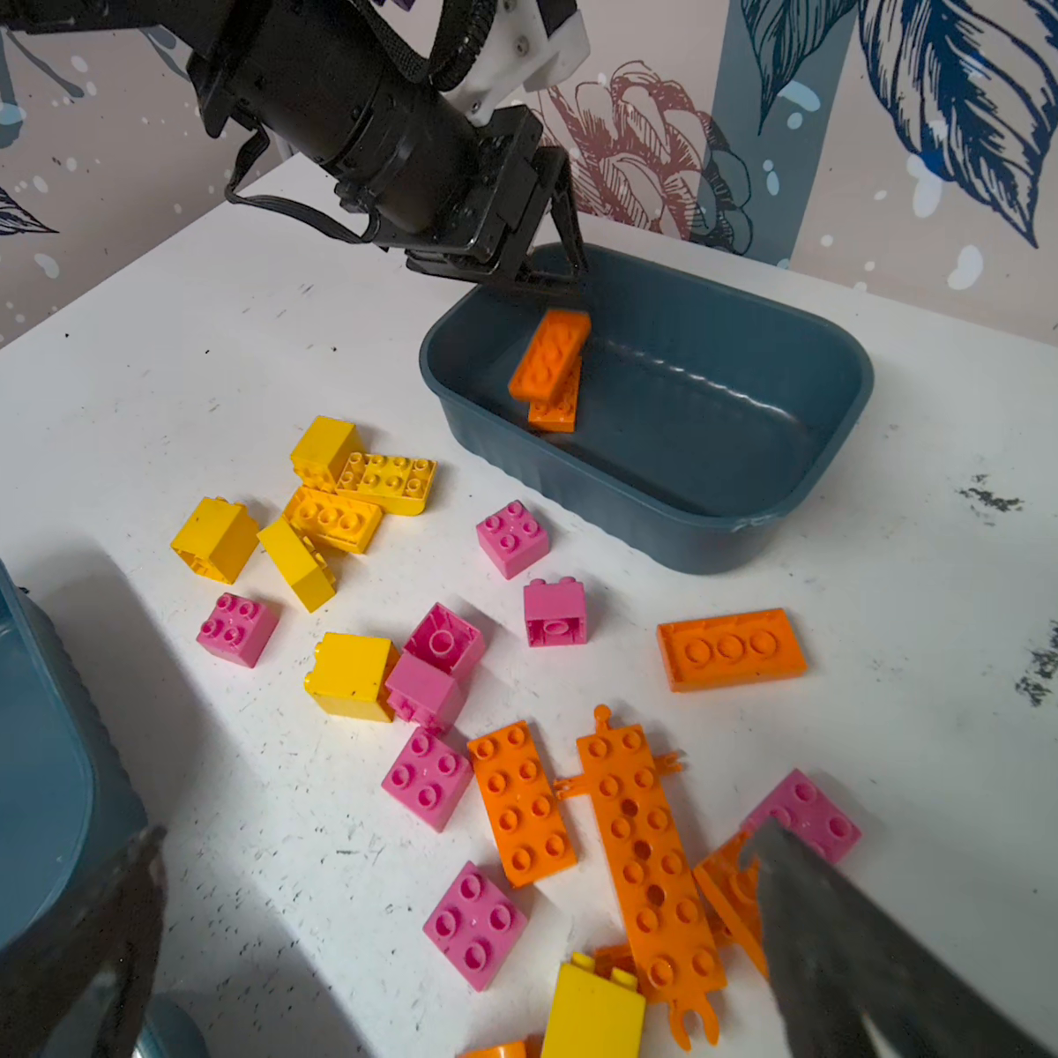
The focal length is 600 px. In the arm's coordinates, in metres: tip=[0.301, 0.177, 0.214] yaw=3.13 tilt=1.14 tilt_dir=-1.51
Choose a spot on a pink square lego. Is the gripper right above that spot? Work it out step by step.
Pink square lego: pixel (474, 927)
Where the gripper would land: (532, 960)
Offset right in the image ≈ -0.022 m
Offset up in the image ≈ 0.010 m
Image right, in the arm's axes = (cos(yaw), sin(yaw)) = (cos(3.13), sin(3.13)) = (-1.000, 0.012)
Image up, in the arm's axes = (-sin(yaw), cos(yaw)) = (-0.012, -1.000)
Move = offset right × image right + offset up × image up = -0.022 × (-1.000, 0.012) + 0.010 × (-0.012, -1.000) = (0.022, -0.010) m
Goal = tip + move = (0.301, 0.177) + (0.022, -0.010) = (0.323, 0.167) m
Distance to move = √(0.022² + (-0.010)²) = 0.024 m
Lined up (within 0.02 m)? 0.024 ≥ 0.02, so no
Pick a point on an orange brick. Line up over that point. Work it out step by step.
Orange brick: pixel (744, 648)
Where the gripper would land: (532, 960)
Offset right in the image ≈ 0.117 m
Offset up in the image ≈ 0.118 m
Image right, in the arm's axes = (cos(yaw), sin(yaw)) = (cos(3.13), sin(3.13)) = (-1.000, 0.012)
Image up, in the arm's axes = (-sin(yaw), cos(yaw)) = (-0.012, -1.000)
Move = offset right × image right + offset up × image up = 0.117 × (-1.000, 0.012) + 0.118 × (-0.012, -1.000) = (-0.118, -0.117) m
Goal = tip + move = (0.301, 0.177) + (-0.118, -0.117) = (0.183, 0.060) m
Distance to move = √((-0.118)² + (-0.117)²) = 0.166 m
Already lined up (within 0.02 m)? 0.166 ≥ 0.02, so no
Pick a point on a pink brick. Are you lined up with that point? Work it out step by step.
Pink brick: pixel (427, 780)
Where the gripper would land: (532, 960)
Offset right in the image ≈ -0.043 m
Offset up in the image ≈ 0.065 m
Image right, in the arm's axes = (cos(yaw), sin(yaw)) = (cos(3.13), sin(3.13)) = (-1.000, 0.012)
Image up, in the arm's axes = (-sin(yaw), cos(yaw)) = (-0.012, -1.000)
Move = offset right × image right + offset up × image up = -0.043 × (-1.000, 0.012) + 0.065 × (-0.012, -1.000) = (0.042, -0.066) m
Goal = tip + move = (0.301, 0.177) + (0.042, -0.066) = (0.343, 0.111) m
Distance to move = √(0.042² + (-0.066)²) = 0.078 m
Lined up (within 0.02 m)? 0.078 ≥ 0.02, so no
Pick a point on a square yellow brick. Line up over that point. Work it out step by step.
Square yellow brick: pixel (215, 541)
Where the gripper would land: (532, 960)
Offset right in the image ≈ -0.178 m
Offset up in the image ≈ 0.201 m
Image right, in the arm's axes = (cos(yaw), sin(yaw)) = (cos(3.13), sin(3.13)) = (-1.000, 0.012)
Image up, in the arm's axes = (-sin(yaw), cos(yaw)) = (-0.012, -1.000)
Move = offset right × image right + offset up × image up = -0.178 × (-1.000, 0.012) + 0.201 × (-0.012, -1.000) = (0.176, -0.203) m
Goal = tip + move = (0.301, 0.177) + (0.176, -0.203) = (0.477, -0.026) m
Distance to move = √(0.176² + (-0.203)²) = 0.269 m
Already lined up (within 0.02 m)? 0.269 ≥ 0.02, so no
